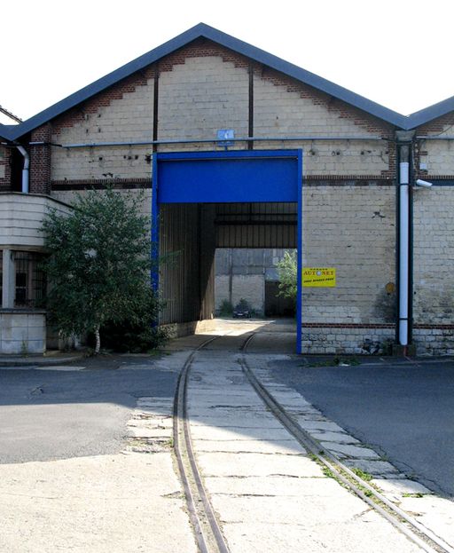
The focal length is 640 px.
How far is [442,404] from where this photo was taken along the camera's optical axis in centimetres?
1147

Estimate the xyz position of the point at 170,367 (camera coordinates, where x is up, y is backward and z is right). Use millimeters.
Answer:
(-2345, -16641, -1460)

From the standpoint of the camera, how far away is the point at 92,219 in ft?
60.1

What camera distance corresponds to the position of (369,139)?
20328mm

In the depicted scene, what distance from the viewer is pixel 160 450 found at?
762 cm

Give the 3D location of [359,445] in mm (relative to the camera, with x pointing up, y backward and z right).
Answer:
(-2143, -8164, 1686)

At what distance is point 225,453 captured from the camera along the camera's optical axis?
7.50m

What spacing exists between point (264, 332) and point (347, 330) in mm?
16413

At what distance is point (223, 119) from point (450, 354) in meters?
10.3

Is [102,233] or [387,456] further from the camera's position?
[102,233]

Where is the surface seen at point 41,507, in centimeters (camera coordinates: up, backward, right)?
(-194, -539, -156)

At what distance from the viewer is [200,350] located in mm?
21828

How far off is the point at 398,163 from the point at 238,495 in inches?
641

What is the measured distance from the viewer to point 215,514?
524 cm

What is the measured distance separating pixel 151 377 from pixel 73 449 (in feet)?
22.5

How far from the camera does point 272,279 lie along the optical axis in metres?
65.8

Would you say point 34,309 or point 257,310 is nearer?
point 34,309

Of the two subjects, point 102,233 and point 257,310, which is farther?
point 257,310

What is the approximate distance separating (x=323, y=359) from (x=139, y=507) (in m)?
14.3

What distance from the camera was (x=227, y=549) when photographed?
447 cm

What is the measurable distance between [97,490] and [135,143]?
1673 cm

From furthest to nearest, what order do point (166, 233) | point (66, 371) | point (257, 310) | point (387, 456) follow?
point (257, 310)
point (166, 233)
point (66, 371)
point (387, 456)

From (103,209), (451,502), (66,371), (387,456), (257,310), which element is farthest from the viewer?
(257,310)
